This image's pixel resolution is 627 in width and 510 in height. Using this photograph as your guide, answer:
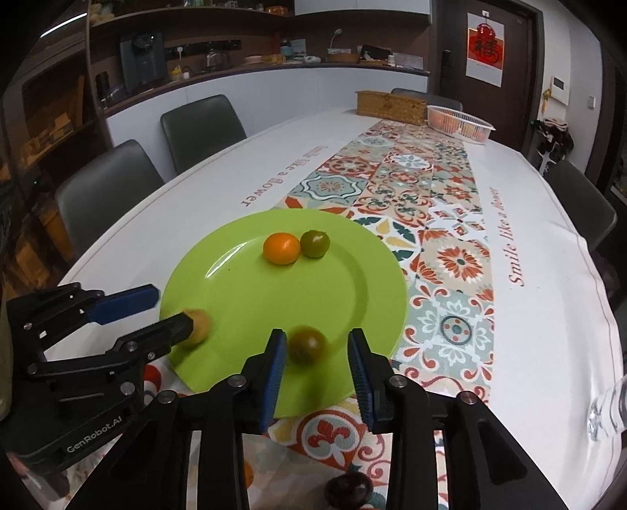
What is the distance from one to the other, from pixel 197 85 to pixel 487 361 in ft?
4.176

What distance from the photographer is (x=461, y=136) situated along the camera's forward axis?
59.5cm

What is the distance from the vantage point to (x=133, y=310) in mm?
130

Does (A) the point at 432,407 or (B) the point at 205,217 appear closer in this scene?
(A) the point at 432,407

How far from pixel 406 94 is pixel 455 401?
1219 millimetres

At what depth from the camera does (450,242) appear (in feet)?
0.852

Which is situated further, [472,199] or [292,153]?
[292,153]

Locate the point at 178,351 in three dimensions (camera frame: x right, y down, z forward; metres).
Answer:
(-0.108, 0.063, 0.158)

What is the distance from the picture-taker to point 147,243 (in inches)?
11.20

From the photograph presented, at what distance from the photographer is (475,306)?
19.6cm

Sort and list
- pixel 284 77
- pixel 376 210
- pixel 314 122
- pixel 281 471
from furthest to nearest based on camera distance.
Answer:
pixel 284 77, pixel 314 122, pixel 376 210, pixel 281 471

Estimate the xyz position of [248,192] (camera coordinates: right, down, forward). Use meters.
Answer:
(-0.108, -0.122, 0.355)

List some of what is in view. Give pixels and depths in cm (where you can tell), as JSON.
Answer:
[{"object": "dark green tomato", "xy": [308, 344], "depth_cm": 15.2}, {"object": "dark round fruit", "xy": [349, 489]}]

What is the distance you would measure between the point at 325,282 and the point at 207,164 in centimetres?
43.8

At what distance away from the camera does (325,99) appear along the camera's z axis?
156.2 cm

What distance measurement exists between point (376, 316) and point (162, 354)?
0.149 metres

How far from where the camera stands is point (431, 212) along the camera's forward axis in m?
0.303

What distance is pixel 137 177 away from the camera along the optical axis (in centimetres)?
58.8
